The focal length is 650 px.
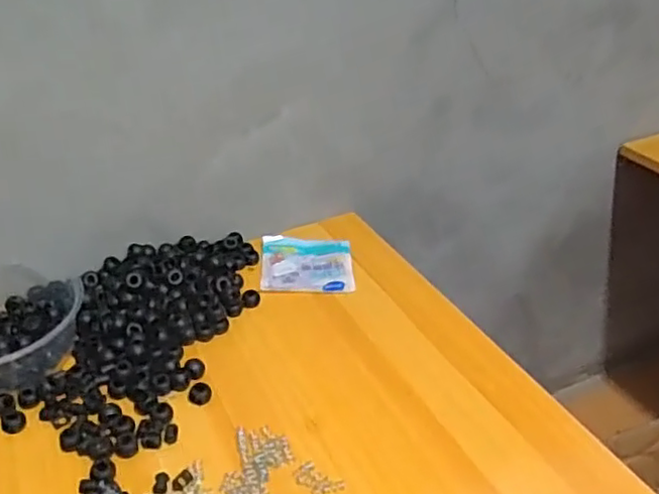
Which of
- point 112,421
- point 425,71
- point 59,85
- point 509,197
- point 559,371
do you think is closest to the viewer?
point 112,421

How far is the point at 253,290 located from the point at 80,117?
227 mm

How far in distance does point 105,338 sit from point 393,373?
0.826 feet

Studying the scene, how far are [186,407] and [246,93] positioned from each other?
1.013 ft

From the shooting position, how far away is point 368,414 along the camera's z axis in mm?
512

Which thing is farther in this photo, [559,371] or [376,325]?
[559,371]

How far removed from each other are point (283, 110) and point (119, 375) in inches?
12.17

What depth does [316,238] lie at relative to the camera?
28.35 inches

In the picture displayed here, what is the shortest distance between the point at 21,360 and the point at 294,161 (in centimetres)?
33.2

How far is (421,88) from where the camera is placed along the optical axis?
2.376ft

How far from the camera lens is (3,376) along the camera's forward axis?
1.731ft

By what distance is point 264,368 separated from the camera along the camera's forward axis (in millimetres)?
559

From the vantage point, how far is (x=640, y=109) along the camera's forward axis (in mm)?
903

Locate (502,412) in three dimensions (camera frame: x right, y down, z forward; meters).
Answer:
(0.134, 0.129, 0.514)

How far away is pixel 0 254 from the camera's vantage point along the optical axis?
1.959 feet

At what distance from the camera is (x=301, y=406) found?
1.710 feet

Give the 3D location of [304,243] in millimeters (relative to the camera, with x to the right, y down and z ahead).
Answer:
(-28, -4, 715)

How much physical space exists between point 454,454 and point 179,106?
39.6 centimetres

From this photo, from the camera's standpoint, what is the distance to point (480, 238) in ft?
2.98

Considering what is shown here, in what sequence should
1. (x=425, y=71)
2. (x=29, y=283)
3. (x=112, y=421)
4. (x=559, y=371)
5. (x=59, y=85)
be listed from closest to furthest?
(x=112, y=421)
(x=59, y=85)
(x=29, y=283)
(x=425, y=71)
(x=559, y=371)

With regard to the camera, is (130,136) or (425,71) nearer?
(130,136)

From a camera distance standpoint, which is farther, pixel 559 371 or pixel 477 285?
pixel 559 371

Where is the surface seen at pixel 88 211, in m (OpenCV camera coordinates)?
(-0.236, -0.035, 0.627)
